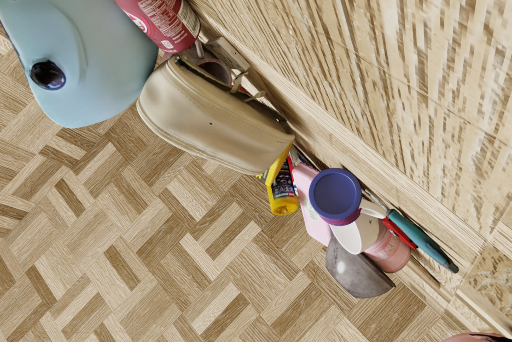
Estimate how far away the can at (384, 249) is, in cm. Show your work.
Opposite edges: (376, 220), (411, 252)
Actual size ≈ 8.2 cm
Size in pixels = √((411 − 376)² + (252 − 220)²) = 47 px
Focal length ≈ 500 px
Distance = focal length × actual size / size in pixels = 500 × 8.2 / 47 = 87.2 cm
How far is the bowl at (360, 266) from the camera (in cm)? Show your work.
Opposite edges: (331, 237), (386, 293)
Actual size ≈ 14.3 cm
Size in pixels = √((386 − 331)² + (293 − 237)²) = 78 px
Distance = focal length × actual size / size in pixels = 500 × 14.3 / 78 = 91.7 cm
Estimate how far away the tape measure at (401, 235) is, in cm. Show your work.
Opposite edges: (383, 218), (416, 248)
Actual size ≈ 6.5 cm
Size in pixels = √((416 − 383)² + (248 − 218)²) = 45 px
Distance = focal length × actual size / size in pixels = 500 × 6.5 / 45 = 72.2 cm
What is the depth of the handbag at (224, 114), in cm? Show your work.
Opposite edges: (145, 82), (280, 154)
Actual size ≈ 21.6 cm
Size in pixels = √((280 − 145)² + (154 − 82)²) = 153 px
Distance = focal length × actual size / size in pixels = 500 × 21.6 / 153 = 70.6 cm
